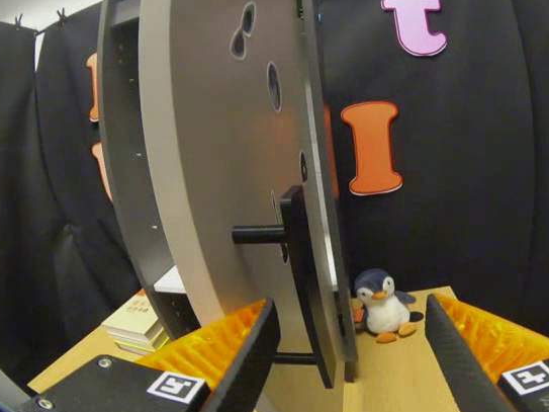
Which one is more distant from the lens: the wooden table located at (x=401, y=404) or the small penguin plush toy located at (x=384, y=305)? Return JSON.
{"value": "small penguin plush toy"}
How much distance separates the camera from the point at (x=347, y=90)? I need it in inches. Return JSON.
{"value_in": 35.9}
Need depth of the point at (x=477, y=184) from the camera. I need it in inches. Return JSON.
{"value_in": 34.4}
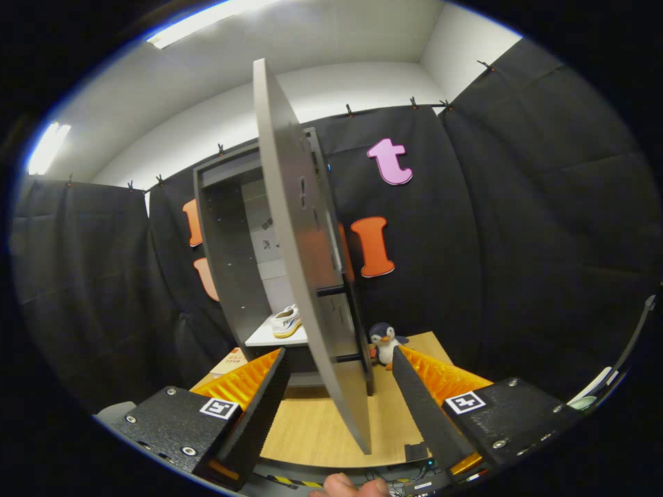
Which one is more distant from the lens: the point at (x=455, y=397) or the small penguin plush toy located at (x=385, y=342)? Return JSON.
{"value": "small penguin plush toy located at (x=385, y=342)"}
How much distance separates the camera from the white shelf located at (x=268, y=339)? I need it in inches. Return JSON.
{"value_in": 25.1}
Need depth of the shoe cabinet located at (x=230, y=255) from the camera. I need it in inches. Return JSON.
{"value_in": 27.8}
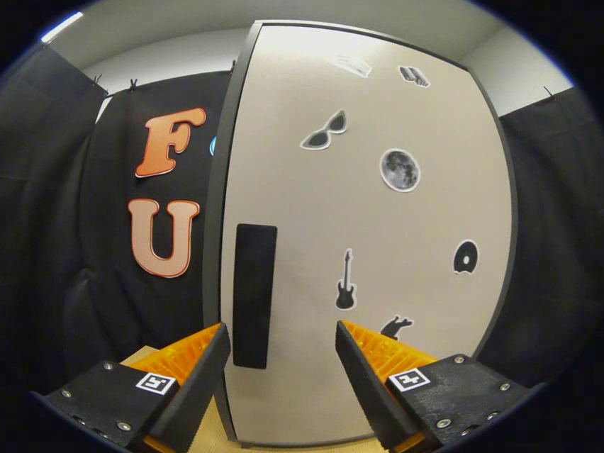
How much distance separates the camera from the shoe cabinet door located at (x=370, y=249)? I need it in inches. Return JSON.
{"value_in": 7.9}
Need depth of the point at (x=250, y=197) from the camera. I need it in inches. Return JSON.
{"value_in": 7.8}
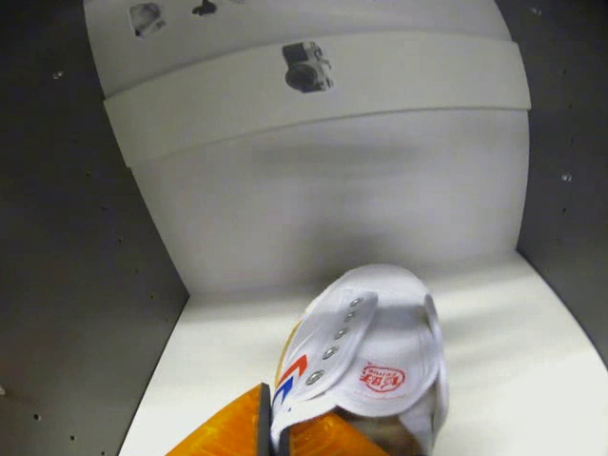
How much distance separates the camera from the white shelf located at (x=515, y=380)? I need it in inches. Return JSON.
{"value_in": 6.1}
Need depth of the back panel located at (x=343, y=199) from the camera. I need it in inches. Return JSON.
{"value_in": 10.4}
